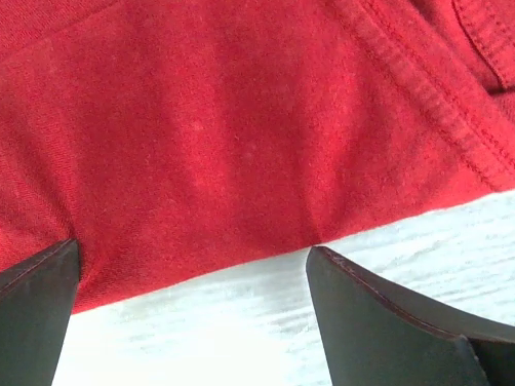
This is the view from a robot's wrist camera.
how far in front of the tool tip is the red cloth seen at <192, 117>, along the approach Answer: 26 millimeters
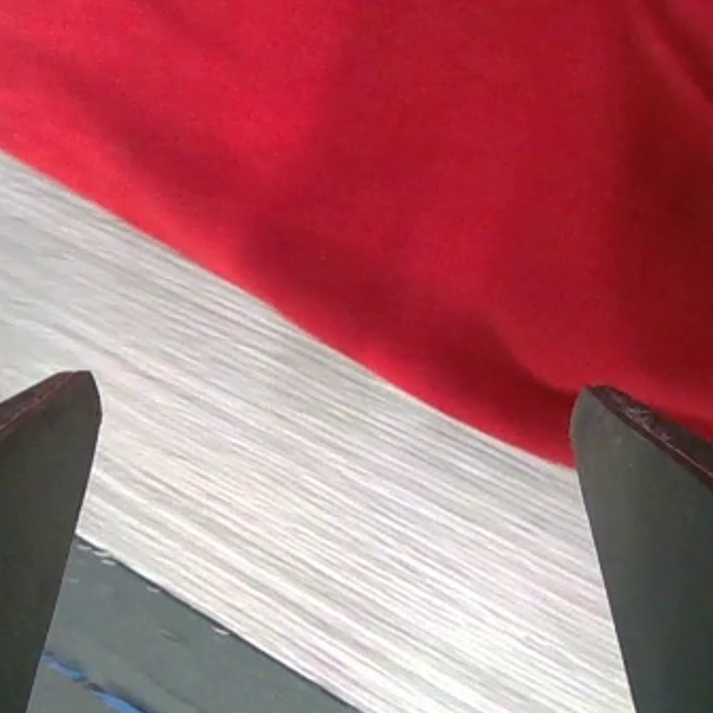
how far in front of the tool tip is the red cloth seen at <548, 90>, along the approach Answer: 55 millimeters
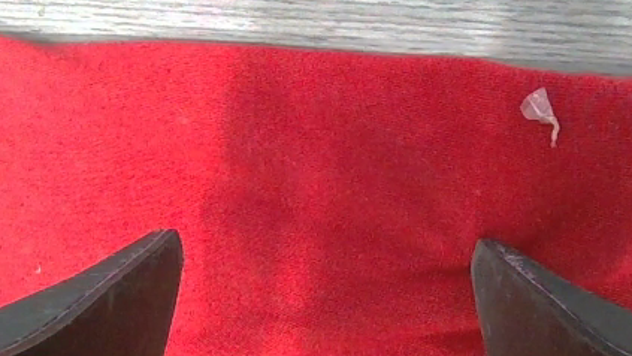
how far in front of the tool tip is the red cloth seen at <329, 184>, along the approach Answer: 17 millimeters
